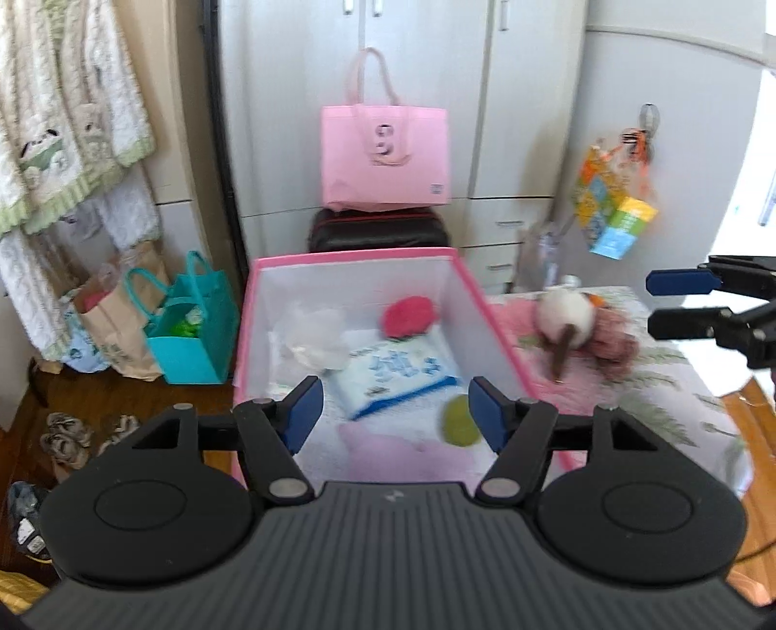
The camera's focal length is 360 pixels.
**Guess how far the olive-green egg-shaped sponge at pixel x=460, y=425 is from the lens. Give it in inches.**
12.3 inches

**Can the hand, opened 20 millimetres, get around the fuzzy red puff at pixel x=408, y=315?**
Nope

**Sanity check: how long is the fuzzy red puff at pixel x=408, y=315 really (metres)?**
0.062 metres

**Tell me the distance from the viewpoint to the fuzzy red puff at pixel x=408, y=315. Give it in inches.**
14.7 inches

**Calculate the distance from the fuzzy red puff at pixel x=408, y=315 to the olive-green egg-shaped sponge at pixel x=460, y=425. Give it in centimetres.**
12.5 centimetres

